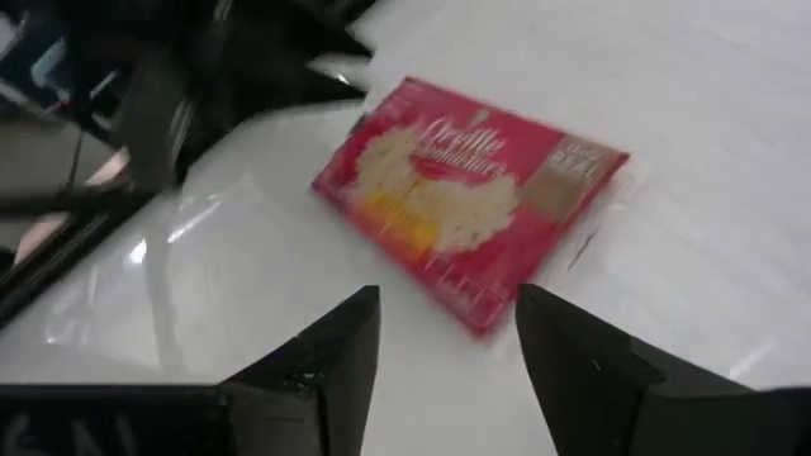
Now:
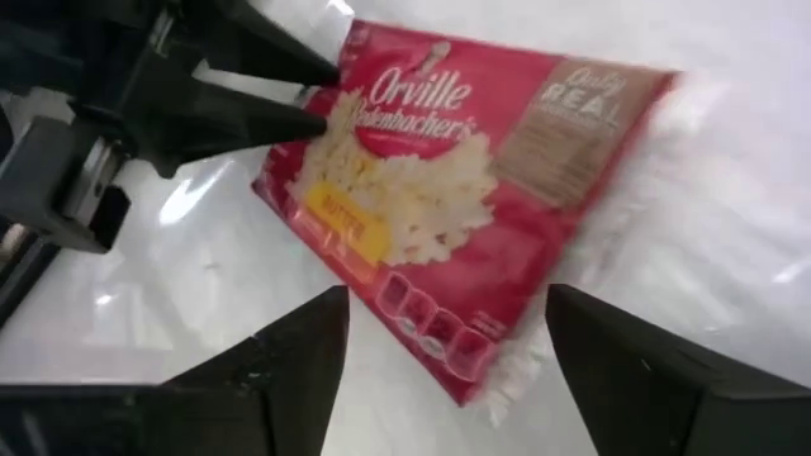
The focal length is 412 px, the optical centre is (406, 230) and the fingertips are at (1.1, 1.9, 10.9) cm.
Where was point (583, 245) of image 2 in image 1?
[567, 245]
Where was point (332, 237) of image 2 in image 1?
[387, 228]
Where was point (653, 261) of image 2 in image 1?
[611, 254]
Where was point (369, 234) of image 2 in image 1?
[421, 230]
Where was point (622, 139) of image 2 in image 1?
[594, 188]
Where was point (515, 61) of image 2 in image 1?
[535, 131]
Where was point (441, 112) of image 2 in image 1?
[481, 155]
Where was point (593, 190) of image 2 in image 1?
[576, 215]
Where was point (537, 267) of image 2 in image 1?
[537, 258]
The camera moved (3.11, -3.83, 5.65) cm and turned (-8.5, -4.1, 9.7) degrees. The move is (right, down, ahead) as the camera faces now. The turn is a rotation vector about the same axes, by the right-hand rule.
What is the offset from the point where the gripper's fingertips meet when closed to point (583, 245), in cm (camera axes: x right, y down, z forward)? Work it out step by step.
Same point in image 1: (567, 245)
Lens distortion: small
With the camera's turn undone = (567, 245) rotated by (8.5, 4.1, -9.7) degrees = (599, 152)
Parallax in y = 152 - 245 = -93 px
Pixels from centre = 152 - 230 = -78 px
Depth = (focal length · move down - pixels from centre · move ahead) / parallax = (412 · (-3.83) - (-78) · 5.65) / (-93) = (-1577.96 - (-440.7)) / (-93) = -1137.26 / (-93) = 12.2 cm
Right of the camera = (x - centre x) · depth / focal length = (583 - 406) · 12.2 / 412 = 5.2 cm
Down from the camera = (y - centre y) · depth / focal length = (245 - 230) · 12.2 / 412 = 0.4 cm
From the fingertips = (right, down, depth) - fingertips = (5.2, 0.4, 12.2) - (1.1, 1.9, 10.9) = (4.1, -1.5, 1.3) cm
Between the fingers? no
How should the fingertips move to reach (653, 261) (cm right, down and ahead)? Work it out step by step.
Same point in image 1: (611, 254)
Lens distortion: small
With the camera's turn undone = (611, 254) rotated by (8.5, 4.1, -9.7) degrees = (647, 153)
Parallax in y = 153 - 261 = -108 px
Pixels from centre = 153 - 230 = -77 px
Depth = (focal length · move down - pixels from centre · move ahead) / parallax = (412 · (-3.83) - (-77) · 5.65) / (-108) = (-1577.96 - (-435.05)) / (-108) = -1142.91 / (-108) = 10.6 cm
Right of the camera = (x - centre x) · depth / focal length = (653 - 406) · 10.6 / 412 = 6.4 cm
Down from the camera = (y - centre y) · depth / focal length = (261 - 230) · 10.6 / 412 = 0.8 cm
From the fingertips = (right, down, depth) - fingertips = (6.4, 0.8, 10.6) - (1.1, 1.9, 10.9) = (5.3, -1.1, -0.3) cm
Between the fingers? no
